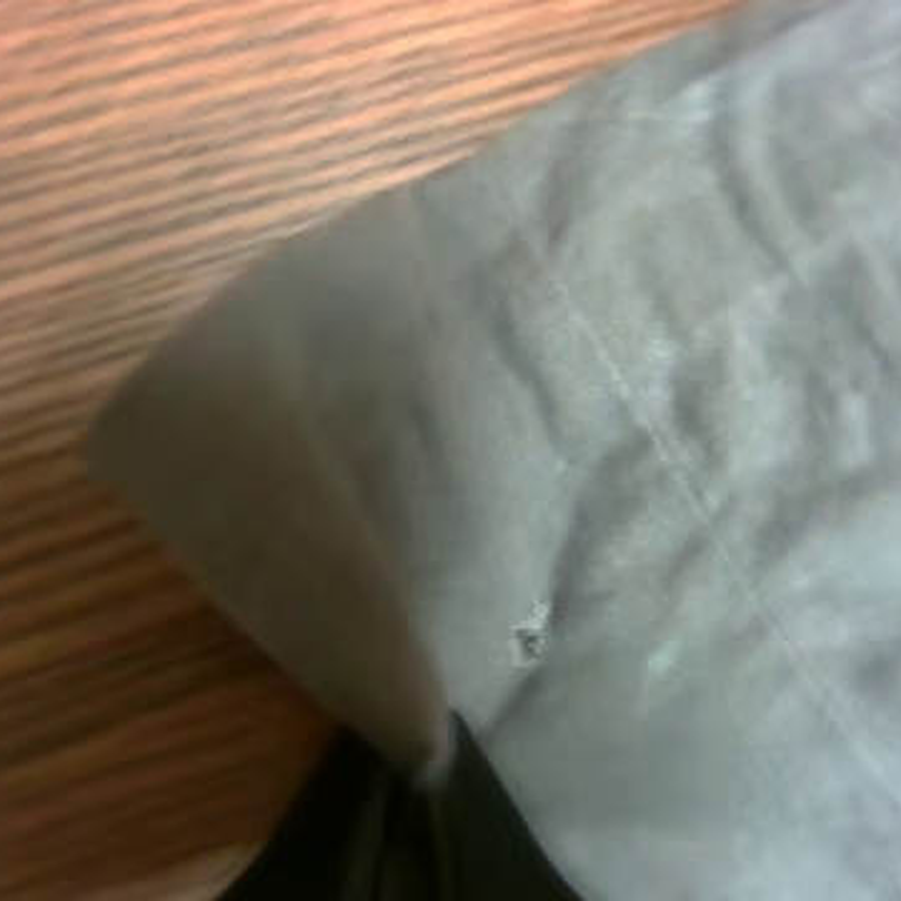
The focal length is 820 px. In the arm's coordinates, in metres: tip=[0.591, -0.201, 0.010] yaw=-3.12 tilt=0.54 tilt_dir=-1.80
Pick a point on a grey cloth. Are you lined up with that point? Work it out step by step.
Grey cloth: at (671, 451)
Spot straight below the gripper: (403, 740)
Offset right in the picture ≈ 0.035 m
Offset up in the picture ≈ 0.034 m
Picture right, in the arm's axes = (cos(yaw), sin(yaw)) = (cos(-3.12), sin(-3.12)) = (-1.000, -0.022)
Picture up, in the arm's axes = (-sin(yaw), cos(yaw)) = (0.022, -1.000)
Move = offset right × picture right + offset up × picture up = 0.035 × (-1.000, -0.022) + 0.034 × (0.022, -1.000) = (-0.034, -0.035) m
Goal = tip + move = (0.591, -0.201) + (-0.034, -0.035) = (0.557, -0.236) m
Length of the move = √((-0.034)² + (-0.035)²) = 0.049 m
Lined up (within 0.02 m)? 0.049 ≥ 0.02, so no
